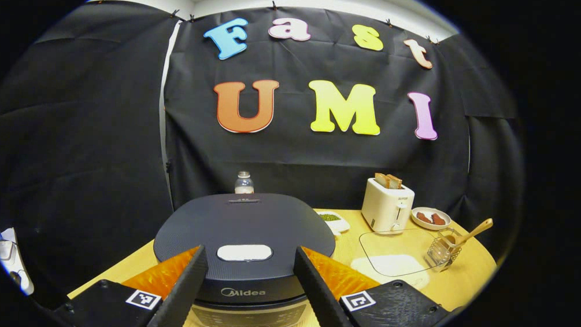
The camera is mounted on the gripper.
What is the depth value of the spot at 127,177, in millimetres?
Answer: 571 millimetres
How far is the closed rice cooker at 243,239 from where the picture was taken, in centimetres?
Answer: 17.3 centimetres
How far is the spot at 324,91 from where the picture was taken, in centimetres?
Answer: 77.7 centimetres
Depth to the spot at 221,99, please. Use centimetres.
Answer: 77.6 centimetres
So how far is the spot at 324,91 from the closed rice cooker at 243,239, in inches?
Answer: 31.0 inches
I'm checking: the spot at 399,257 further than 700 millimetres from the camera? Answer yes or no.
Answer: no
